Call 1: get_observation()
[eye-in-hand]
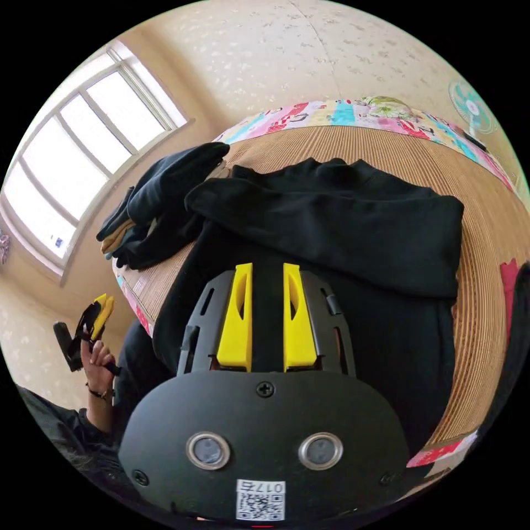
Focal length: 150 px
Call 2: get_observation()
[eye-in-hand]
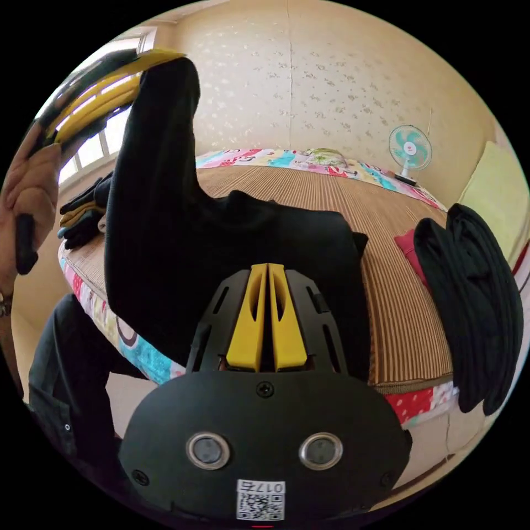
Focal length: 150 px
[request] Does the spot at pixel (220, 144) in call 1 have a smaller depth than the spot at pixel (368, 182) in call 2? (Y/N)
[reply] Y
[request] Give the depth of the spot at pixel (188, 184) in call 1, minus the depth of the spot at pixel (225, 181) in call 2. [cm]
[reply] -20.4 cm
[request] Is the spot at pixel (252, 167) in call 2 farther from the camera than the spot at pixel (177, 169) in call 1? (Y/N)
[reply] Y
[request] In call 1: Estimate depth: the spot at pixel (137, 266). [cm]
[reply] ~39.2 cm
